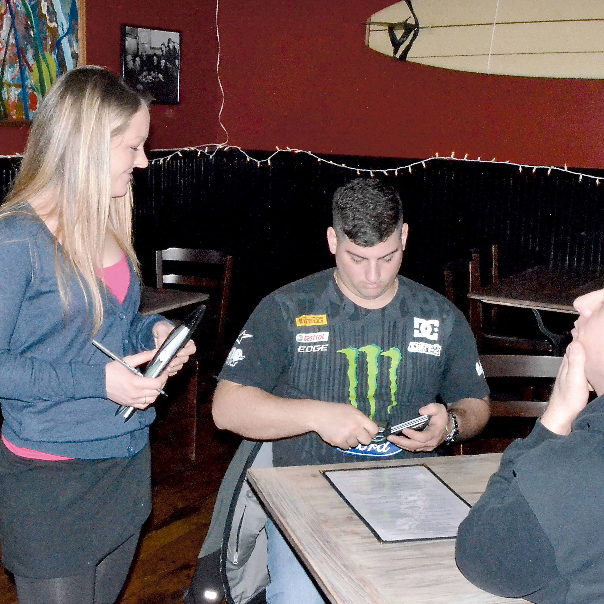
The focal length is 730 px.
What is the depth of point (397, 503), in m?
1.57
